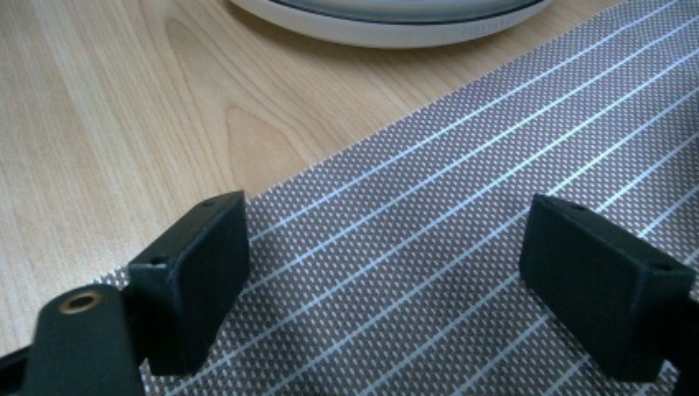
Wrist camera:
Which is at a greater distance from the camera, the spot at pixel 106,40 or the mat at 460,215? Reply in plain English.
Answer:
Given the spot at pixel 106,40 and the mat at 460,215, the farther one from the lens is the spot at pixel 106,40.
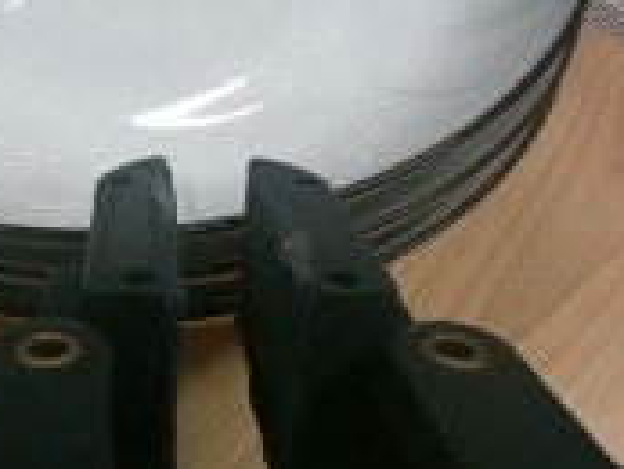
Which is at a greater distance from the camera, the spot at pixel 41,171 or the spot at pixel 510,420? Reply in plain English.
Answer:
Given the spot at pixel 41,171 and the spot at pixel 510,420, the farther one from the lens is the spot at pixel 41,171.
